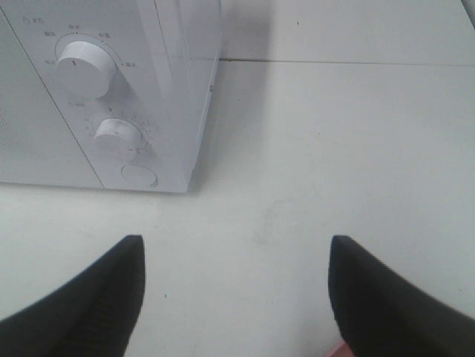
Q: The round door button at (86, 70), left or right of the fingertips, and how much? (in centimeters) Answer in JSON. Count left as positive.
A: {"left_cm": 9.9}
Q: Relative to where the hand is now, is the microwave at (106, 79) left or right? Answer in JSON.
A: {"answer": "left"}
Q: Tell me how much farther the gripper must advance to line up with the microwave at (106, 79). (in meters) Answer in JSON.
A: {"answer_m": 0.164}
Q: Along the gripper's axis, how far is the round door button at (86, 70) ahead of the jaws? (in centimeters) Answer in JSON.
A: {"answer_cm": 16.0}
